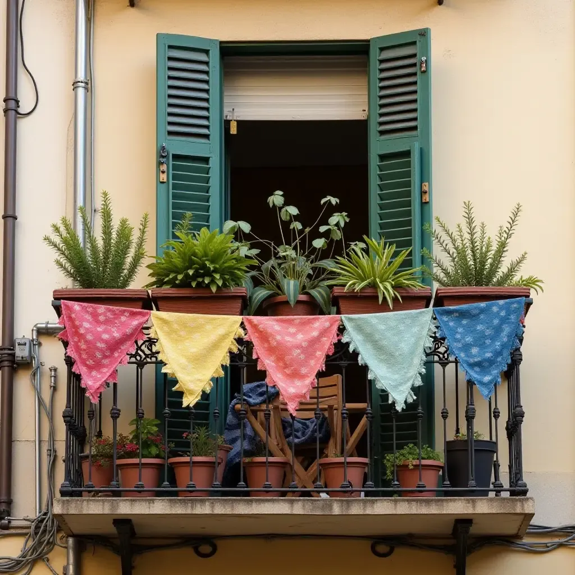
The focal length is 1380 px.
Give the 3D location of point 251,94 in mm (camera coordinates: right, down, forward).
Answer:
(-254, -1378, 9844)

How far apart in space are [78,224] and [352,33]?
93.2 inches

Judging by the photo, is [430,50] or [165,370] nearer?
[165,370]

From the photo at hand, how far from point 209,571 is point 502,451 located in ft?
6.60

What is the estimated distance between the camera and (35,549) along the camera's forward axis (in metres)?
8.55

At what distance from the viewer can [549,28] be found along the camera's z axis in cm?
965

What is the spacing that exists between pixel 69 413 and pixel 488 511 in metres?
2.50

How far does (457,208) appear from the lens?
367 inches

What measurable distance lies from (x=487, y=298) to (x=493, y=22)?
2359mm

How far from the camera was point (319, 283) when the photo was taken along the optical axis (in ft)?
28.8

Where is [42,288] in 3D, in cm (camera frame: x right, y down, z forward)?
(-162, 1, 916)

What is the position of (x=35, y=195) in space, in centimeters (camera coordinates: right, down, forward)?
(-170, -62, 934)

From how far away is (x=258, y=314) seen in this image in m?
11.2

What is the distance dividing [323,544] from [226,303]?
1.62 metres

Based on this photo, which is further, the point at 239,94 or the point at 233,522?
the point at 239,94

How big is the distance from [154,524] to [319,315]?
5.25 ft

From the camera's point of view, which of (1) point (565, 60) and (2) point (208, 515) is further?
(1) point (565, 60)

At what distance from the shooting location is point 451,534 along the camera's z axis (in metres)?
8.43

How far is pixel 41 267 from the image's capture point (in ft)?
30.2

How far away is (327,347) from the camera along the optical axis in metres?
8.16

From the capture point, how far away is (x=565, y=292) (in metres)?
9.10
